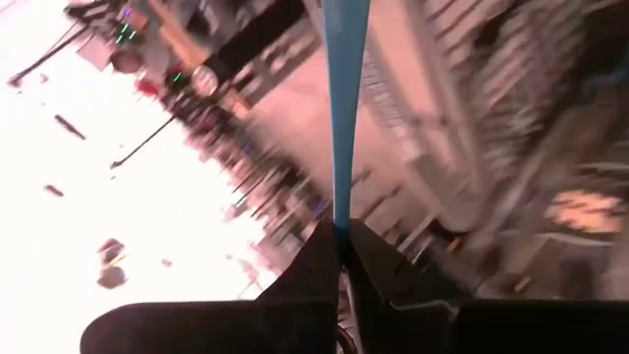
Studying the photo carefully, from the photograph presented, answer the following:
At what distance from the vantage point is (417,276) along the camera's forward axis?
66 millimetres

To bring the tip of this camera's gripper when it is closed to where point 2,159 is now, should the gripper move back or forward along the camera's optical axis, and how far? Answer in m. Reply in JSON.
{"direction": "forward", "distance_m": 2.345}

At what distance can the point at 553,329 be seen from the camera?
0.118 ft

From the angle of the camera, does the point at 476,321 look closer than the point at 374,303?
Yes

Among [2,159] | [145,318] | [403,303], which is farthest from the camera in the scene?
[2,159]

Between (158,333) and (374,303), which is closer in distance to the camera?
(158,333)

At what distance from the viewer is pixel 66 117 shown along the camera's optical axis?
2.579 metres

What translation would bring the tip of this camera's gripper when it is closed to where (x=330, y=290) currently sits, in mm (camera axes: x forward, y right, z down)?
(-49, -8, 2)

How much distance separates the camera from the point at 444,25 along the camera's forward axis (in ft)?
0.587

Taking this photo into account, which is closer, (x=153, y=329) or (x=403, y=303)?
(x=153, y=329)

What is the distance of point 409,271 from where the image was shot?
0.223ft

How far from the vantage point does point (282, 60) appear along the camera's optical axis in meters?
2.480

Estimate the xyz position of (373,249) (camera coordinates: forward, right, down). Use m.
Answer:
(0.080, 0.014, 0.017)

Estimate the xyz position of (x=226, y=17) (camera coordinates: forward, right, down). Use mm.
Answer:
(1985, -568, -1020)

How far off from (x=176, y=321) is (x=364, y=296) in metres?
0.052

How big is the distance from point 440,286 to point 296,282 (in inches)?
1.12

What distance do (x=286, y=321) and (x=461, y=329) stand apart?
2.0cm

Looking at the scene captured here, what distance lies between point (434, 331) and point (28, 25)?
130.56 inches

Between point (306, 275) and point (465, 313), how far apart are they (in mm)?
36

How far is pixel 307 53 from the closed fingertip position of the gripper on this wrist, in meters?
2.596

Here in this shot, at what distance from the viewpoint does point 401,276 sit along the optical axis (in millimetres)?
66

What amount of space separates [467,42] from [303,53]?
2494 millimetres

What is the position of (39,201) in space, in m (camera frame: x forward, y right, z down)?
(2.633, -2.318, 0.177)

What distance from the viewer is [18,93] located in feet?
7.888

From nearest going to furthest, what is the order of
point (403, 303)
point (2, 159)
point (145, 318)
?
point (145, 318) < point (403, 303) < point (2, 159)

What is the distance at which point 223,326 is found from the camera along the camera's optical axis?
0.035 metres
